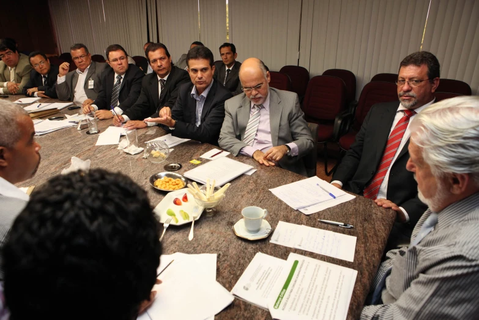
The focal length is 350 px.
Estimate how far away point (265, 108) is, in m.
1.93
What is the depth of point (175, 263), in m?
0.99
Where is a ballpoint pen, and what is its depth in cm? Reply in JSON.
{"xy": [337, 224], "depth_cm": 114.1}
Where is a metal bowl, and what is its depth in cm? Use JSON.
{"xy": [169, 176], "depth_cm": 142.8}
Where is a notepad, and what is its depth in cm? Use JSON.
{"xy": [218, 171], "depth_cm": 147.8}
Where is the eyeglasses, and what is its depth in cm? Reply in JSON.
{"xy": [410, 82], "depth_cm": 161.3}
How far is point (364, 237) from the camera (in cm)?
109.0
